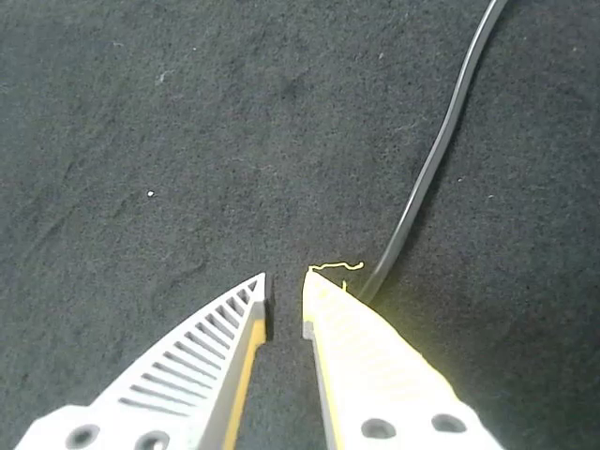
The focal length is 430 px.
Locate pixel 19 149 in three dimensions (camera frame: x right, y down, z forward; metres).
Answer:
(-0.122, -0.032, 0.193)

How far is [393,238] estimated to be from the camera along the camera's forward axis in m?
0.14

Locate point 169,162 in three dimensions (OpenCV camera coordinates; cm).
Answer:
(-4.8, -2.3, 17.2)

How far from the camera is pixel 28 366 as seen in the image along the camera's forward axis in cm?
16.9

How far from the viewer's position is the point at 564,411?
12.2 cm

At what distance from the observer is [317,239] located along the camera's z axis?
0.15 meters

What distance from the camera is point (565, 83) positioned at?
140 mm

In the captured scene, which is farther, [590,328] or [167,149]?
[167,149]

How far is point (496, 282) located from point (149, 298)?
0.398 ft

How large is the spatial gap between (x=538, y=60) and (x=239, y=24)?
0.369 feet

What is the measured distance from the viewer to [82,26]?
0.20m

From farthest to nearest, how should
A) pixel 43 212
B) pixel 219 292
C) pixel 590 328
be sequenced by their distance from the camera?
1. pixel 43 212
2. pixel 219 292
3. pixel 590 328

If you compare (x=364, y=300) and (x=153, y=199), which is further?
(x=153, y=199)

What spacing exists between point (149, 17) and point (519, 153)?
160 millimetres

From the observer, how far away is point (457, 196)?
0.14 m

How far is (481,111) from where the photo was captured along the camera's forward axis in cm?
14.5

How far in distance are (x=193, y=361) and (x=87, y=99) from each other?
0.475 ft

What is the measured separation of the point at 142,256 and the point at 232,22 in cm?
10.2

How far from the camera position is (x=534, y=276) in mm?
131

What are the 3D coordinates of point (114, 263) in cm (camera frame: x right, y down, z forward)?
(-6.9, 1.7, 16.9)

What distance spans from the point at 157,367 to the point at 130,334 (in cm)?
7.8

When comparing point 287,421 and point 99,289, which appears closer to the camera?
point 287,421

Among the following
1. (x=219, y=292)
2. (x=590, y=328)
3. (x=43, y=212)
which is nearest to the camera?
(x=590, y=328)
